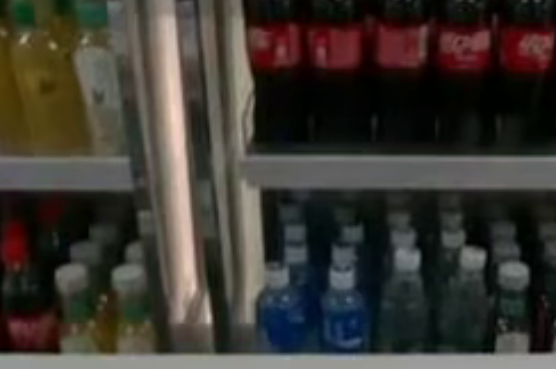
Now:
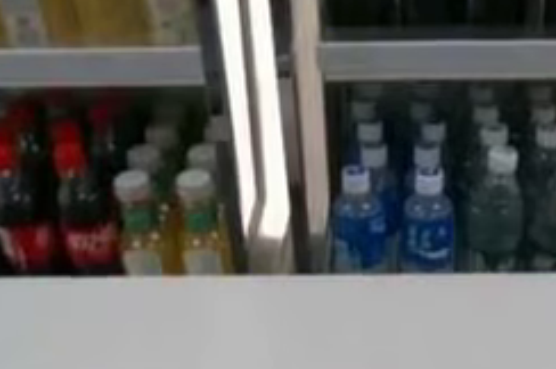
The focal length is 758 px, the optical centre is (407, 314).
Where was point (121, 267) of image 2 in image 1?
[59, 350]
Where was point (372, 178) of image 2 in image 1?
[292, 274]
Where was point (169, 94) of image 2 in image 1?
[110, 198]
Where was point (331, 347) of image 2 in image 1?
out of view
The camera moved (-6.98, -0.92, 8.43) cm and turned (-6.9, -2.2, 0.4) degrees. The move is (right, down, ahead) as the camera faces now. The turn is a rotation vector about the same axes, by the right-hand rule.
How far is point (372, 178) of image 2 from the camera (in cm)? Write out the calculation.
In image 1: (292, 274)
Lens distortion: small
With the camera's turn undone = (292, 274) rotated by (6.9, 2.2, -0.4) degrees = (320, 183)
Parallax in x = 320 - 372 = -52 px
Pixels from centre = 320 - 407 = -87 px
Depth = (focal length * move right - pixels from centre * move ahead) / parallax = (758 * (-6.98) - (-87) * 8.43) / (-52) = (-5290.84 - (-733.41)) / (-52) = -4557.43 / (-52) = 87.6 cm
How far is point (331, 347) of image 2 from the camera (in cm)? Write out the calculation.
In image 1: out of view, so can't triangulate
Depth by eye ≈ 26.3 cm
